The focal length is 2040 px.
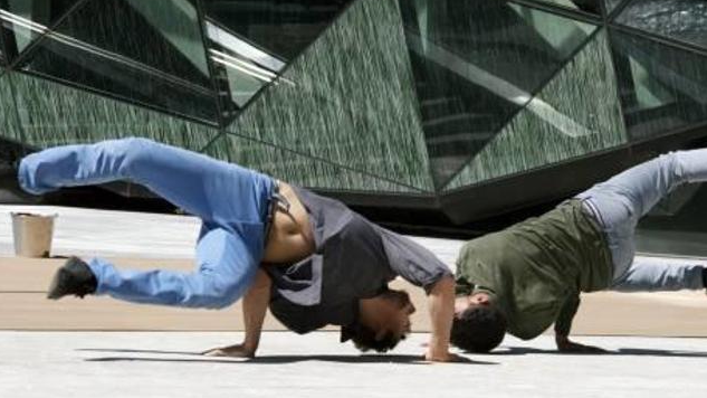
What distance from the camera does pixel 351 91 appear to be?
23.3 metres

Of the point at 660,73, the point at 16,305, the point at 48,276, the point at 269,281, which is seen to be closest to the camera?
the point at 269,281

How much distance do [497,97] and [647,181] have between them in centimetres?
1236

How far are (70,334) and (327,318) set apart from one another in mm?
1609

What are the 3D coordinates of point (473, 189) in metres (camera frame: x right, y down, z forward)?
(1.35, -0.11, 22.94)

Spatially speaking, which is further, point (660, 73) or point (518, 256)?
point (660, 73)

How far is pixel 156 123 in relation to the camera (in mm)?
24312

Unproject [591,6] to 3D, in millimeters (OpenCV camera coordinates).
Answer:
(2604, -2109, 22266)

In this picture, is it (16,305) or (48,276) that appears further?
(48,276)

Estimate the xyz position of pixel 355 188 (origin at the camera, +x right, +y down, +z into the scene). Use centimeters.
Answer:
(3, -12, 2359)

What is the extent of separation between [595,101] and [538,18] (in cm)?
111

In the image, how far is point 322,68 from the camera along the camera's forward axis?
23.4m

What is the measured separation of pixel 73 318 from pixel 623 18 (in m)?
12.3

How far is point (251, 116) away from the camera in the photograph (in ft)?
78.2

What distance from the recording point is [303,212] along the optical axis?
896 cm

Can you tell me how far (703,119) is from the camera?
21.9 metres

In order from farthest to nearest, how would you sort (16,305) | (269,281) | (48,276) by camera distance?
(48,276), (16,305), (269,281)

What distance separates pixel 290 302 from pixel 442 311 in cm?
67

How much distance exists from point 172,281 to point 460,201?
1476cm

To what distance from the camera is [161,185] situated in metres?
8.66

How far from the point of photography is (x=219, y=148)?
78.9 feet

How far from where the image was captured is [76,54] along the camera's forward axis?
24.5 meters
